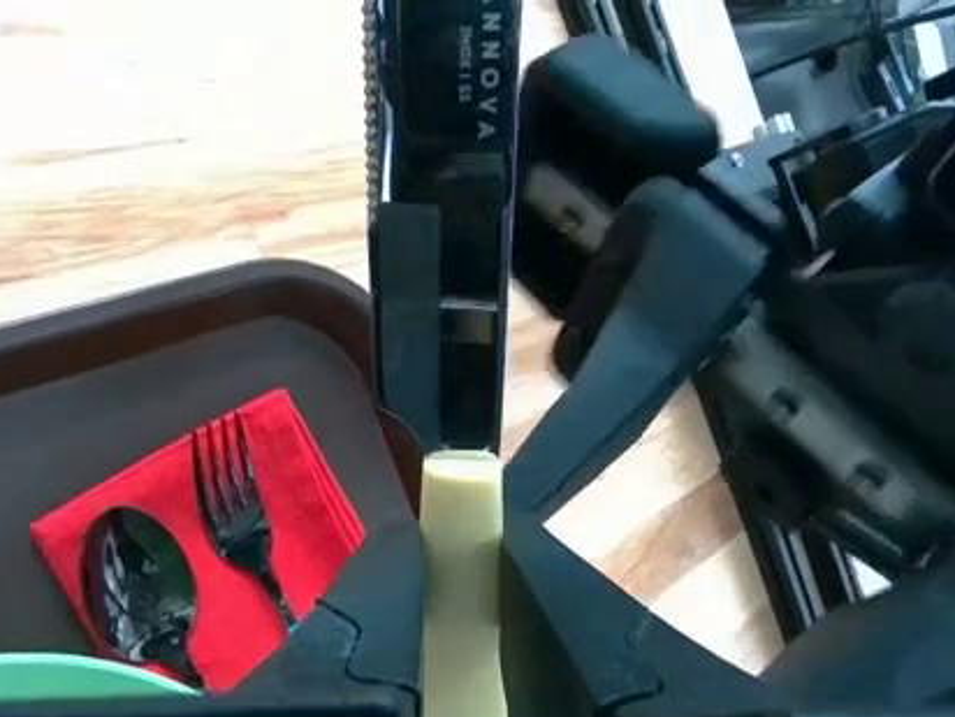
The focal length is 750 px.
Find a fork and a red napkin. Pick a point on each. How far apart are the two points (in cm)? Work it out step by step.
Fork: pixel (228, 495), depth ≈ 30.6 cm
Red napkin: pixel (239, 636), depth ≈ 30.4 cm
Difference in the image plane ≈ 5.7 cm
Depth difference = 30.6 − 30.4 = 0.2 cm
Straight-line distance = √(difference in the image plane² + depth difference²) = √(5.7² + 0.2²) = 5.7 cm
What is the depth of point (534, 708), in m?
0.084
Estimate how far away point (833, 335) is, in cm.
14.2
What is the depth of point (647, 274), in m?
0.137
